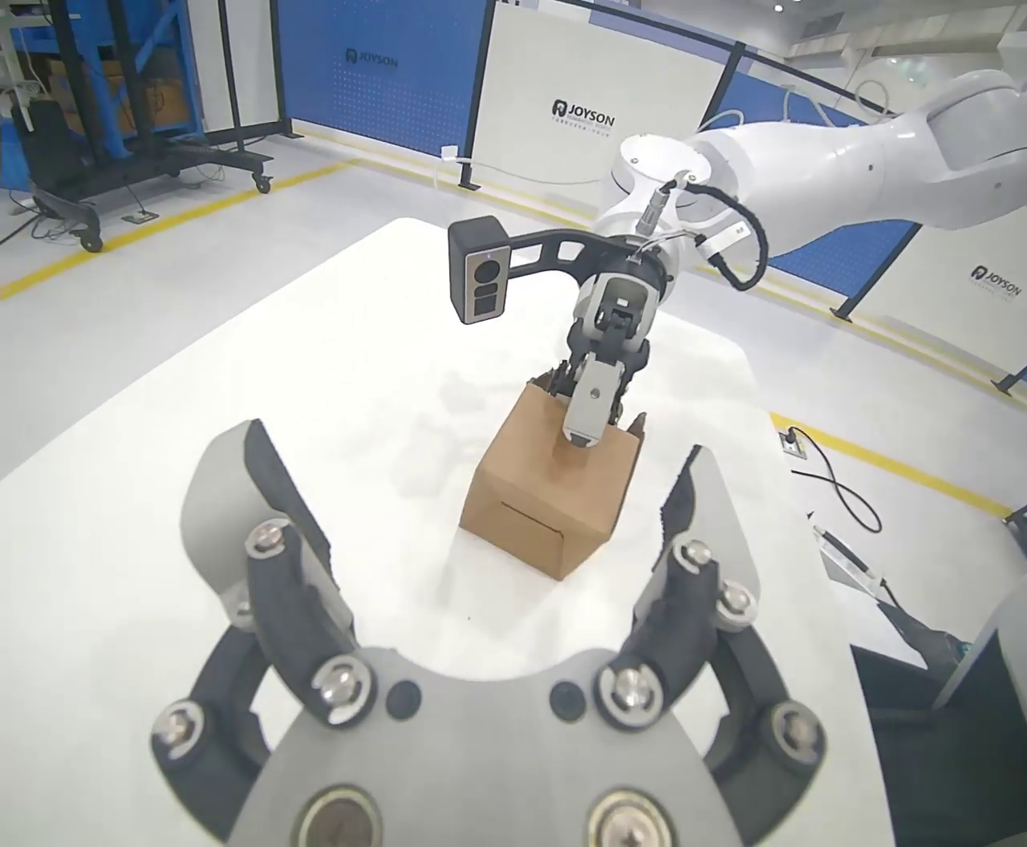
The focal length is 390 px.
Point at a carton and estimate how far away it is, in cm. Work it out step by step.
Pixel: (554, 481)
Opposite edges: (486, 451), (618, 517)
Apparent size = sqrt((618 - 486)^2 + (517 - 451)^2) = 148 px
Real size ≈ 8.3 cm
Distance from the camera = focal length * real size / apparent size = 390 * 8.3 / 148 = 21.9 cm
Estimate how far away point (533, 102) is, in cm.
240.6
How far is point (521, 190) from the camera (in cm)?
279.6
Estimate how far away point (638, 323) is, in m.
0.217
